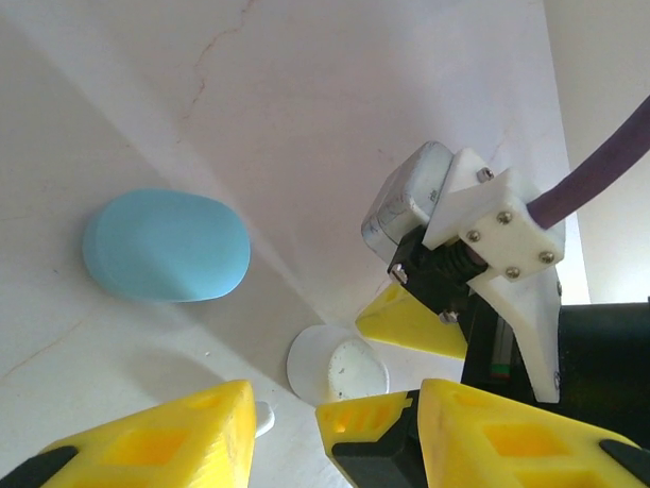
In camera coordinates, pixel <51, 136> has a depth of 15 cm.
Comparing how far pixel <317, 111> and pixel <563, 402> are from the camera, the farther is pixel <317, 111>.
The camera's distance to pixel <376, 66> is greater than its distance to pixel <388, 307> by 7 cm.
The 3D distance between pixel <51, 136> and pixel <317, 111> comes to 14 cm.
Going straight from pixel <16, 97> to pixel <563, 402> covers 21 cm.
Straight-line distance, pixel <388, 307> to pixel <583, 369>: 10 cm.
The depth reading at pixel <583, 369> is 13 cm.
